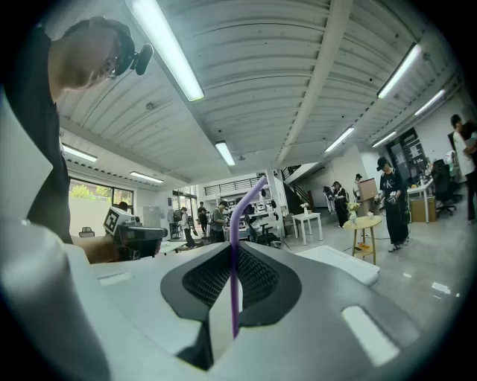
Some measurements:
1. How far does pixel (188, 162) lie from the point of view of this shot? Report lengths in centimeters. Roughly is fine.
321
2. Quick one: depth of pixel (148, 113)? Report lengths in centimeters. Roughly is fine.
132
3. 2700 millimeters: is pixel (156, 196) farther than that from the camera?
yes
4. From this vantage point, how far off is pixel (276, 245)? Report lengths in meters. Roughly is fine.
2.80
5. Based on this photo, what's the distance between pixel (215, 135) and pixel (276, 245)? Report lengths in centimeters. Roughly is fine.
315
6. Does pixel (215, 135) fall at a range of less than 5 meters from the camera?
yes
